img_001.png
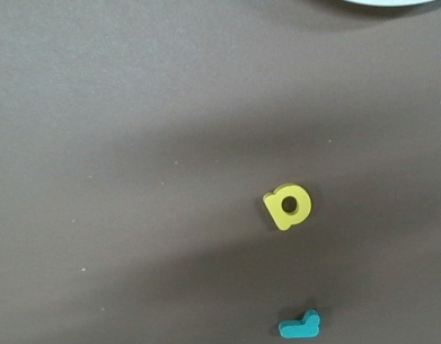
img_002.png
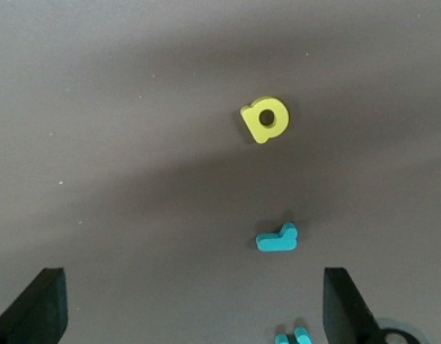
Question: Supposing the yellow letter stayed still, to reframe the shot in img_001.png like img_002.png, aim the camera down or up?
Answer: down

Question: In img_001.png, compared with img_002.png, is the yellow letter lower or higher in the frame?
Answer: lower

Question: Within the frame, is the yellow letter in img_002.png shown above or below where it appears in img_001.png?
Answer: above

